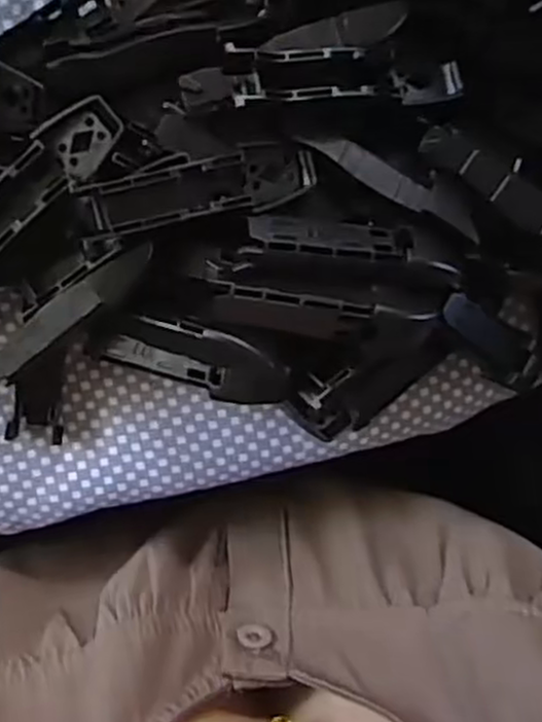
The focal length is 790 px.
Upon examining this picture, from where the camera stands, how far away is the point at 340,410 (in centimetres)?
25.2

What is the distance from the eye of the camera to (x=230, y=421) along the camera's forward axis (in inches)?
10.63

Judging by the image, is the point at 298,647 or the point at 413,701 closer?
the point at 413,701

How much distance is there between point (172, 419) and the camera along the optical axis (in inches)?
10.52

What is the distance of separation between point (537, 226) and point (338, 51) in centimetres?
7.8

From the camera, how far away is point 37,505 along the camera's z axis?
267 mm

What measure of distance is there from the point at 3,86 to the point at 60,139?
0.108ft

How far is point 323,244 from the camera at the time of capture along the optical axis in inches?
8.73

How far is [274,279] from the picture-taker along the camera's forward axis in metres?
0.220

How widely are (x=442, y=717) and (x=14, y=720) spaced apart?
13.3 centimetres

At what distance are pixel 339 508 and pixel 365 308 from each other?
0.121m

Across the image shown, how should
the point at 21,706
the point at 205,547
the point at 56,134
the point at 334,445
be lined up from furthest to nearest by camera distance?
the point at 205,547, the point at 334,445, the point at 21,706, the point at 56,134

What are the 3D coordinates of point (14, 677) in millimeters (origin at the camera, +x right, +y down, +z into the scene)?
(-83, 103, 249)

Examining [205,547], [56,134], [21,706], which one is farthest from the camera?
[205,547]

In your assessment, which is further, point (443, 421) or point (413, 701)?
point (443, 421)

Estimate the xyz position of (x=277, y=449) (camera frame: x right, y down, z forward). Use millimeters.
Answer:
(2, 31, 275)

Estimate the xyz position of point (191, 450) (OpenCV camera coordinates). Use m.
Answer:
(-0.027, 0.031, 0.270)

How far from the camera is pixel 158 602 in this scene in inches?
10.96

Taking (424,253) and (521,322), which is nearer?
(424,253)

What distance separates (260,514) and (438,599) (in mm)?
78

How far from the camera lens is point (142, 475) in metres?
0.269

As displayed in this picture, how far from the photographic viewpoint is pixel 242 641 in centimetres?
28.1

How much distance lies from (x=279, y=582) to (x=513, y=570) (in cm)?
8.5
